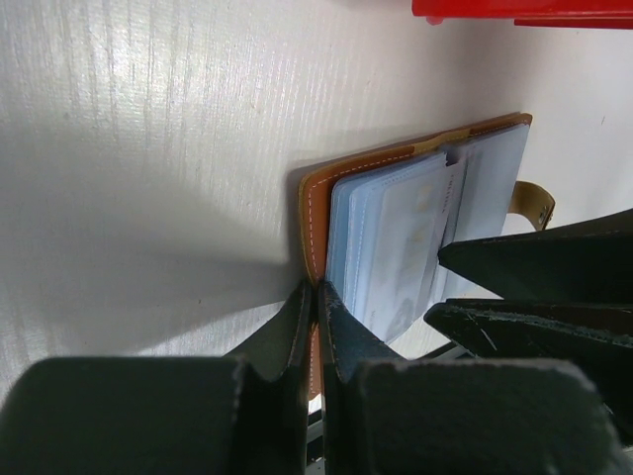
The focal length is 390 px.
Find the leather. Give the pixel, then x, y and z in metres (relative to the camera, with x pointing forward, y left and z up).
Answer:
(316,223), at (0.128, 0.001, 0.007)

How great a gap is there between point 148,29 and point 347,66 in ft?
0.193

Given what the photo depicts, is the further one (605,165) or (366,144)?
(605,165)

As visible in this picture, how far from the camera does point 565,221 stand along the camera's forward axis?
1.121ft

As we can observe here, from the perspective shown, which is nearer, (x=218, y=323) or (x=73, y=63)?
(x=73, y=63)

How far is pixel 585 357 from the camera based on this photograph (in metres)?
0.130

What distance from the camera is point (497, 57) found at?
168 millimetres

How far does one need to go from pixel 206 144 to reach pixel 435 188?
97 mm

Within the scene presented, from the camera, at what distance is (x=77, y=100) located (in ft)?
0.251

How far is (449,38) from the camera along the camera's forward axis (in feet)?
0.466

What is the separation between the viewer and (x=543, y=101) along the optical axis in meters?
0.218

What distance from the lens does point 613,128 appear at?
1.037 feet

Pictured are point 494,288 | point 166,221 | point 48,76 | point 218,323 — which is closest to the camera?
point 48,76

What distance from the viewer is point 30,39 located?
6.9 centimetres

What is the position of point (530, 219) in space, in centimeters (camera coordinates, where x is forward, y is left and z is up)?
(22.6, -12.4, 1.4)

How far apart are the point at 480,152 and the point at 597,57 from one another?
0.470ft

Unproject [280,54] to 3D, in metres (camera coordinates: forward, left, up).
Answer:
(0.101, 0.010, 0.049)

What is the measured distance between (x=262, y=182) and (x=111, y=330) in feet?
0.188
